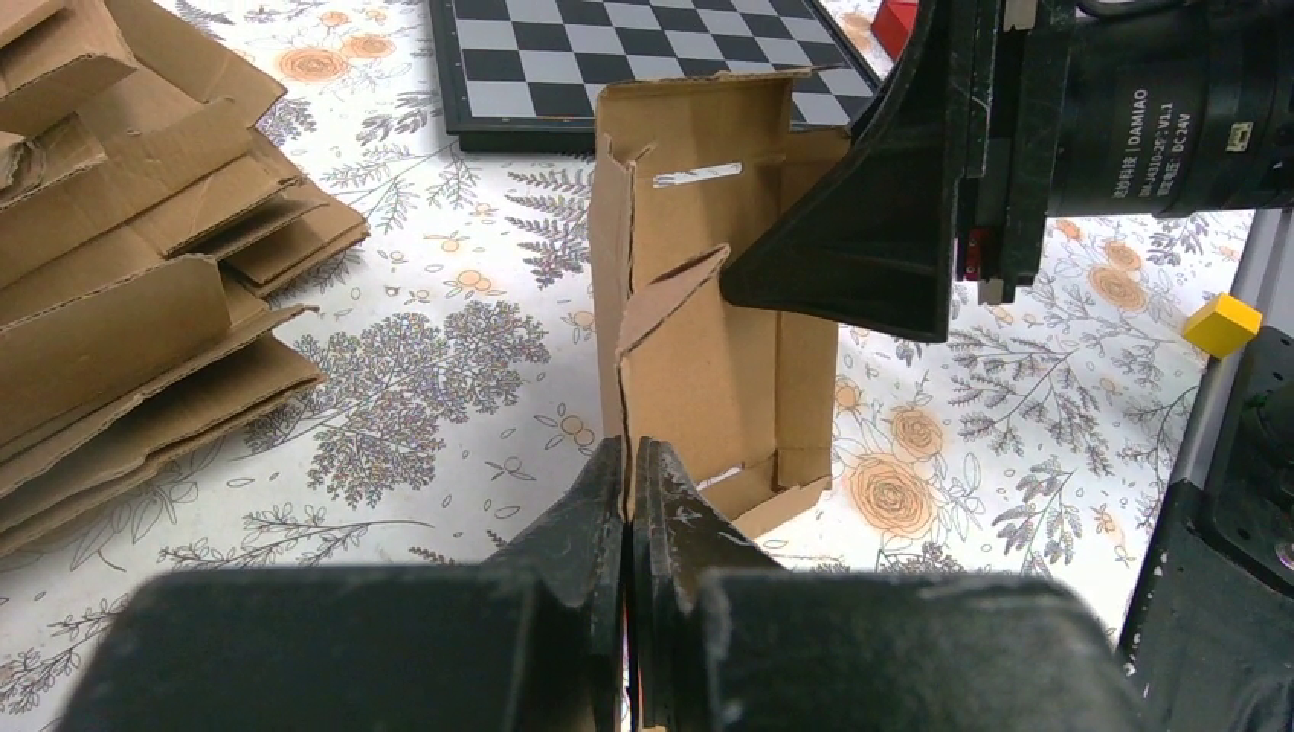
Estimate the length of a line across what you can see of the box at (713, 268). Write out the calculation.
True span ~ 15.0 cm
Edge pixels: (701, 482), (725, 74)
Apparent span = sqrt((725 - 701)**2 + (482 - 74)**2) = 409 px
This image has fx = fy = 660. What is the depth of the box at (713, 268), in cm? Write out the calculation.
Depth = focal length * true span / apparent span = 660 * 15.0 / 409 = 24.2 cm
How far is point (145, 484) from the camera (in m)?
0.235
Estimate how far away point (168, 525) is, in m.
0.229
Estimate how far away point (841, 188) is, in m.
0.202
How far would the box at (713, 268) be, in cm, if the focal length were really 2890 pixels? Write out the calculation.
Depth = focal length * true span / apparent span = 2890 * 15.0 / 409 = 106.0 cm
